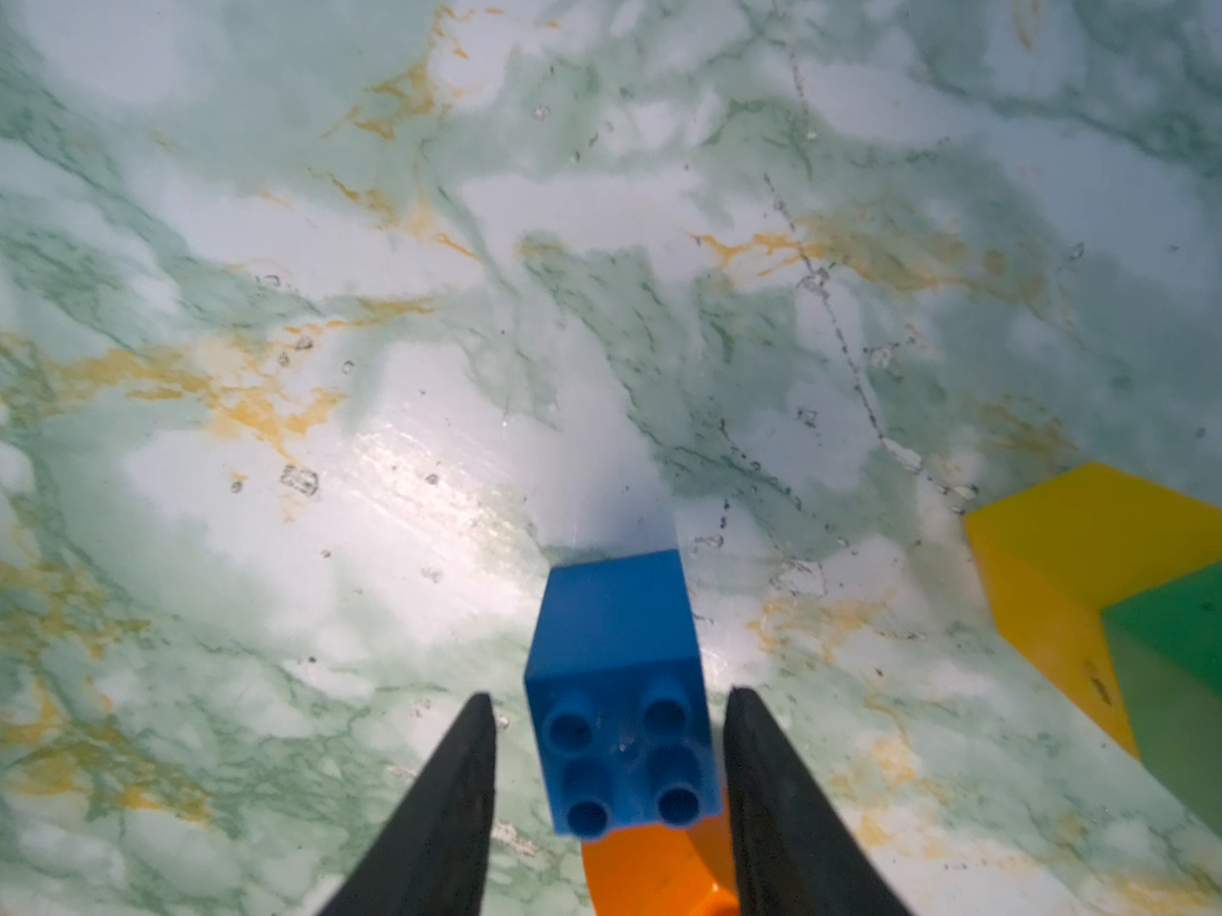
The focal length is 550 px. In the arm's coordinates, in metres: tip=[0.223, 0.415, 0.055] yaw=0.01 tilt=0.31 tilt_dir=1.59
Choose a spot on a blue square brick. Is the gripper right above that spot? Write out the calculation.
Blue square brick: at (617, 696)
Going straight down, the gripper lands at: (599, 722)
Offset right in the image ≈ 0.003 m
Offset up in the image ≈ 0.004 m
Image right, in the arm's axes = (cos(yaw), sin(yaw)) = (cos(0.01), sin(0.01)) = (1.000, 0.010)
Image up, in the arm's axes = (-sin(yaw), cos(yaw)) = (-0.010, 1.000)
Move = offset right · image right + offset up · image up = 0.003 · (1.000, 0.010) + 0.004 · (-0.010, 1.000) = (0.003, 0.004) m
Target = tip + move = (0.223, 0.415) + (0.003, 0.004) = (0.226, 0.419) m
Distance to move = √(0.003² + 0.004²) = 0.005 m
Lined up (within 0.02 m)? 0.005 < 0.02, so yes
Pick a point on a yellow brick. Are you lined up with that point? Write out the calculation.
Yellow brick: at (1092, 537)
Going straight down, the gripper lands at: (599, 722)
Offset right in the image ≈ 0.097 m
Offset up in the image ≈ 0.025 m
Image right, in the arm's axes = (cos(yaw), sin(yaw)) = (cos(0.01), sin(0.01)) = (1.000, 0.010)
Image up, in the arm's axes = (-sin(yaw), cos(yaw)) = (-0.010, 1.000)
Move = offset right · image right + offset up · image up = 0.097 · (1.000, 0.010) + 0.025 · (-0.010, 1.000) = (0.097, 0.026) m
Target = tip + move = (0.223, 0.415) + (0.097, 0.026) = (0.320, 0.441) m
Distance to move = √(0.097² + 0.026²) = 0.100 m
Lined up (within 0.02 m)? 0.100 ≥ 0.02, so no
